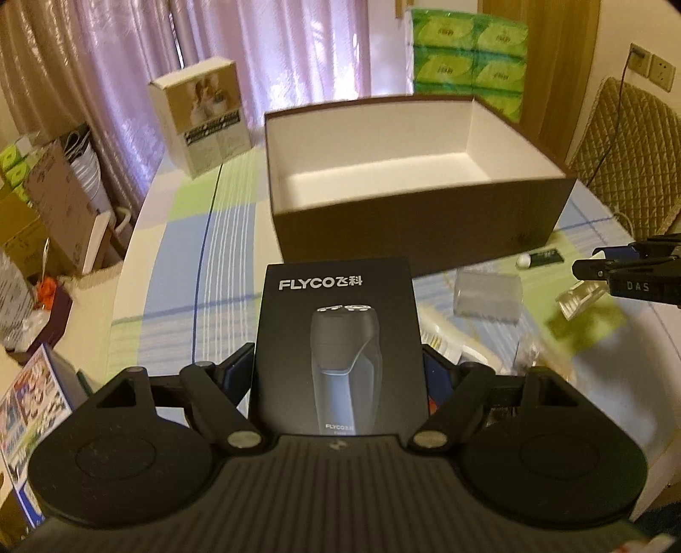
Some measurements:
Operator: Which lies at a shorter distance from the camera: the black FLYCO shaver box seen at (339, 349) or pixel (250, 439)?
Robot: Pixel (250, 439).
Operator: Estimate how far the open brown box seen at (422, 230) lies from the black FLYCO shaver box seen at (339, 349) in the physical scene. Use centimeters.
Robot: Roughly 20.4 centimeters.
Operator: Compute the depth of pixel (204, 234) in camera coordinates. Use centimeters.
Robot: Roughly 41.7 centimeters.
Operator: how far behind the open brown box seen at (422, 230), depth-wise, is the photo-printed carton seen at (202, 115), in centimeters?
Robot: Roughly 15.8 centimeters.
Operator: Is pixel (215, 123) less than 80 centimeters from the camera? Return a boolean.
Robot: True
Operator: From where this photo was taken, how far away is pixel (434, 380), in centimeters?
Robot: Roughly 11.0 centimeters.
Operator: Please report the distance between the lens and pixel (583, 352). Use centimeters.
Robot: Roughly 26.3 centimeters.
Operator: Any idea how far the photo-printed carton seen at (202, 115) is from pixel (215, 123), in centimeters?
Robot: Roughly 3.1 centimeters.
